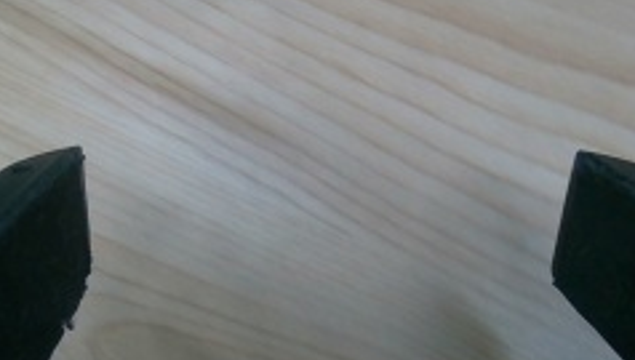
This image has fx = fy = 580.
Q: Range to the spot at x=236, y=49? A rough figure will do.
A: approximately 15 centimetres
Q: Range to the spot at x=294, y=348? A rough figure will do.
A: approximately 12 centimetres
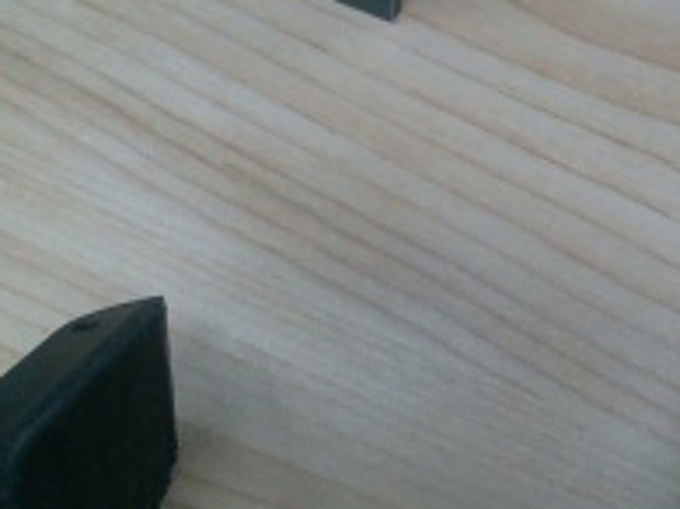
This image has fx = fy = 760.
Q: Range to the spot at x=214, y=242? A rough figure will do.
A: approximately 12 centimetres
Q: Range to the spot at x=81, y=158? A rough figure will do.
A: approximately 13 centimetres
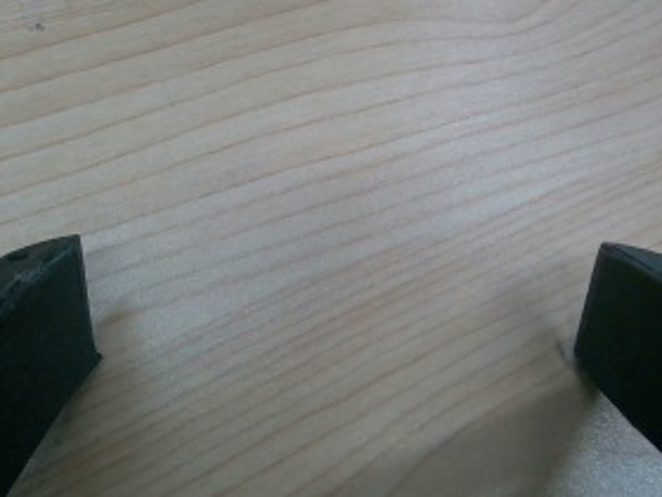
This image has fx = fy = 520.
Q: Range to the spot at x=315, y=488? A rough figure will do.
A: approximately 9 centimetres
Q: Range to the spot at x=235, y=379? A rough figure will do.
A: approximately 10 centimetres
